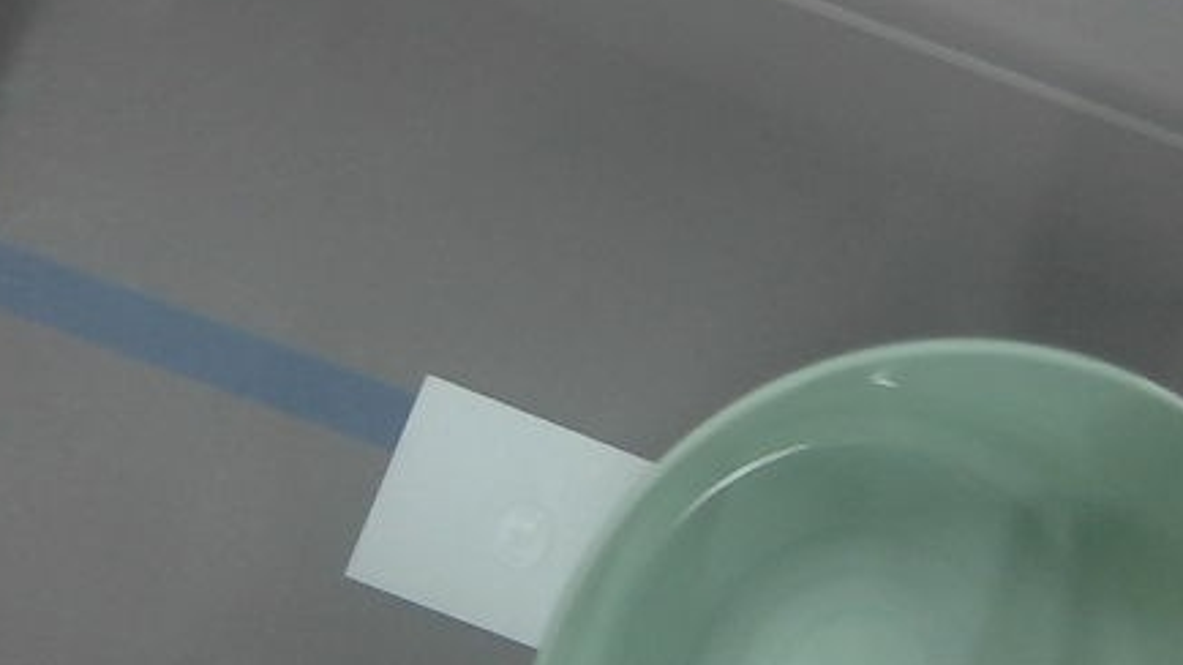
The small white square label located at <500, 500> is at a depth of 0.21 metres.
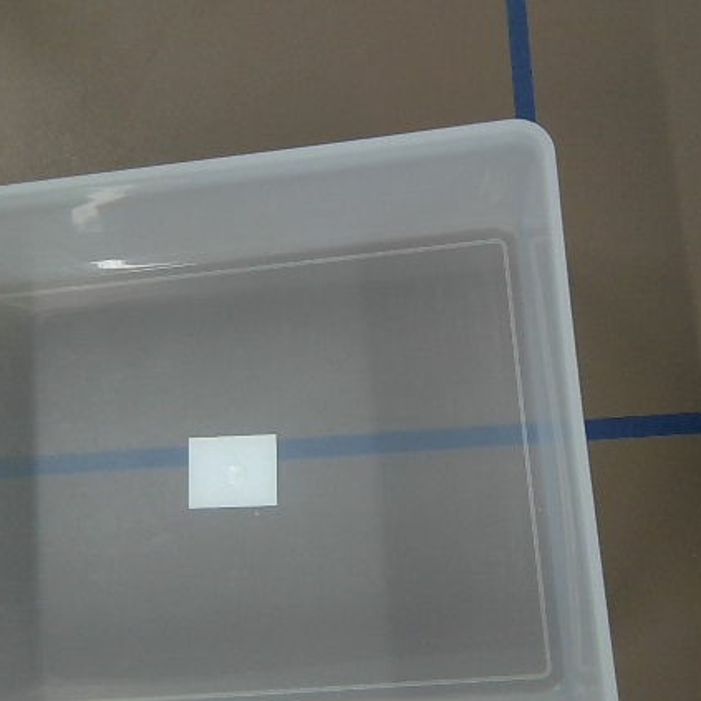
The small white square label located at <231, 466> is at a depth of 0.38 metres.
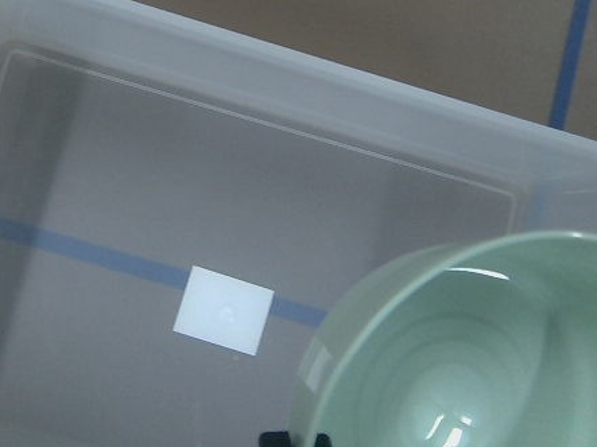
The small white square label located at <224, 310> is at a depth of 0.33 metres.
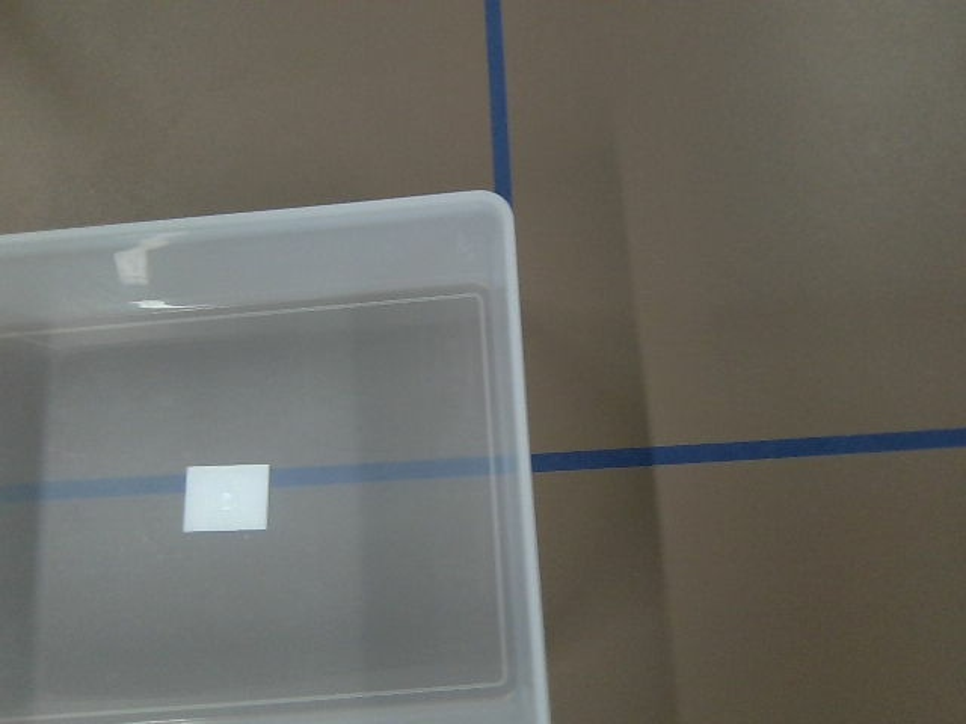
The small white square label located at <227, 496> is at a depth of 0.38 metres.
